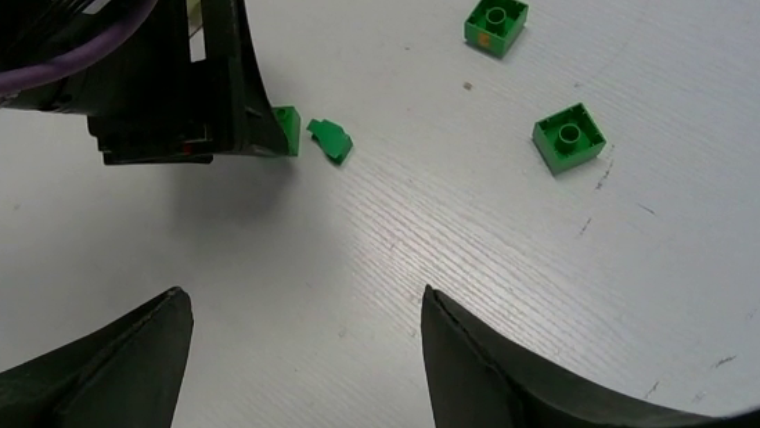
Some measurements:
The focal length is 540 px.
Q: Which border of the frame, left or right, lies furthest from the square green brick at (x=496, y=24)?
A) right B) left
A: B
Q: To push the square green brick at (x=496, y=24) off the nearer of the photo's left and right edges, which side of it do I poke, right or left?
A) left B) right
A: A
